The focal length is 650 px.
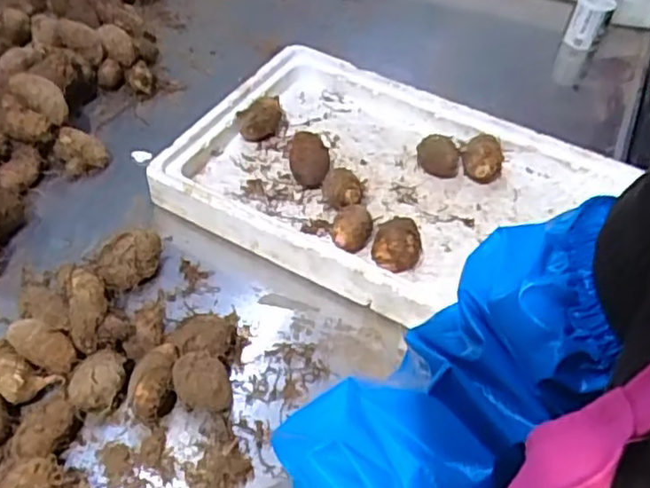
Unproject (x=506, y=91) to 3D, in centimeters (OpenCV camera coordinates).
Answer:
(26.4, -22.1, 96.6)

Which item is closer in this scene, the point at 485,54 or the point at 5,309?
the point at 5,309

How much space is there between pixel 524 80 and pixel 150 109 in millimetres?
546

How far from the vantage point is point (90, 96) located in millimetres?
739

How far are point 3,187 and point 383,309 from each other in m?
0.390

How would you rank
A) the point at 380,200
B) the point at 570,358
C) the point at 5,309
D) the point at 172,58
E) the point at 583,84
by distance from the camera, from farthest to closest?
1. the point at 583,84
2. the point at 172,58
3. the point at 380,200
4. the point at 5,309
5. the point at 570,358

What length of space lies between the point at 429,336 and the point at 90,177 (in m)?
0.452

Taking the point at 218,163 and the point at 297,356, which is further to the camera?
the point at 218,163

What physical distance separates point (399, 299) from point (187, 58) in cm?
45.7

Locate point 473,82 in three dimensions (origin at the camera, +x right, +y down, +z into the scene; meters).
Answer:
(0.219, -0.239, 0.981)

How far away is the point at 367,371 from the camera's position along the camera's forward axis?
0.575 meters

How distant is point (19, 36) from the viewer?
2.427 ft

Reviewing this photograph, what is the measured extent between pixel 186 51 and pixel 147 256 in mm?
367

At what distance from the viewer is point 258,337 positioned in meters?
0.582

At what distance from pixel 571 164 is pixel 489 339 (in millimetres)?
452

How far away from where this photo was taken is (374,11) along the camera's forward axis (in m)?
1.028

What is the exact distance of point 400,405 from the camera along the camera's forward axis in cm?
33.9

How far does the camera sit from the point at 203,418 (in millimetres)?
516

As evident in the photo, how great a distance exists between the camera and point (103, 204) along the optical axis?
67.4cm

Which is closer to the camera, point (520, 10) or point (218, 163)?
point (218, 163)

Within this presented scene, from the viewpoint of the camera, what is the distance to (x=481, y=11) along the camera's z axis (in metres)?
1.023

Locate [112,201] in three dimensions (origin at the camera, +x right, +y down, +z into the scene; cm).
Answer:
(-22.3, -4.4, 67.7)

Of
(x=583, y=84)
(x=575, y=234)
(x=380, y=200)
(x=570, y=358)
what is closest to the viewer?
(x=570, y=358)
